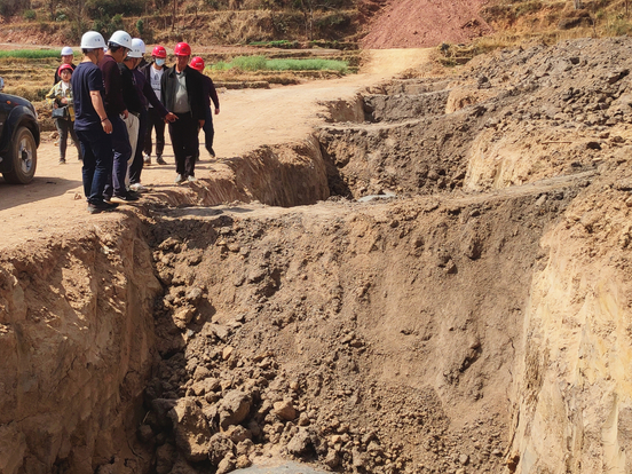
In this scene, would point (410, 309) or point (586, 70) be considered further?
point (586, 70)

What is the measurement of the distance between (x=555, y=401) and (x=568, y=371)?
0.21m

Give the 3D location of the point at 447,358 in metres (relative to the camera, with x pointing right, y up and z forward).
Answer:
(1.01, -0.96, 6.21)

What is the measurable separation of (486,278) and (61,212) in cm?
411

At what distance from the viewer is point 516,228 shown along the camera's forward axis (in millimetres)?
6564

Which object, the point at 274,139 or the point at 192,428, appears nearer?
the point at 192,428

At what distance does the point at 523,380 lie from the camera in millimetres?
5728

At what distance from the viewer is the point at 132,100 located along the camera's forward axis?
802 cm

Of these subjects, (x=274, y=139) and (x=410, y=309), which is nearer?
(x=410, y=309)

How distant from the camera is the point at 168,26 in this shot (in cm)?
5412

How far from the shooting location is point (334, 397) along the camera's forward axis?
6.13m

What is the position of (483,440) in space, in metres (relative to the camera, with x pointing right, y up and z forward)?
(1.21, -1.49, 5.84)

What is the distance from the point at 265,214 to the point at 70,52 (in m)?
5.96

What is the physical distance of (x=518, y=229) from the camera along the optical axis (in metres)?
6.56

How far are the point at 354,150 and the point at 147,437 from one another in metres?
9.40

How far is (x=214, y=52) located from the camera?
47.3 meters

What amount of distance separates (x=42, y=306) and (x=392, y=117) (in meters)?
16.2

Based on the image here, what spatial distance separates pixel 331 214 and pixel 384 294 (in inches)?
42.0

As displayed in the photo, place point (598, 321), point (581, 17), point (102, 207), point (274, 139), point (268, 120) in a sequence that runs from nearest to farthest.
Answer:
point (598, 321), point (102, 207), point (274, 139), point (268, 120), point (581, 17)

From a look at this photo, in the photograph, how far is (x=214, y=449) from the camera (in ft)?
19.3

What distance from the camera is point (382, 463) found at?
5864 mm

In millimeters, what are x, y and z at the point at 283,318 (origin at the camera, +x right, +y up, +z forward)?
(-291, -708, 6642)

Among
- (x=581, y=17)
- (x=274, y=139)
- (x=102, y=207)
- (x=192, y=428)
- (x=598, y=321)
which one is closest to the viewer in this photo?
(x=598, y=321)
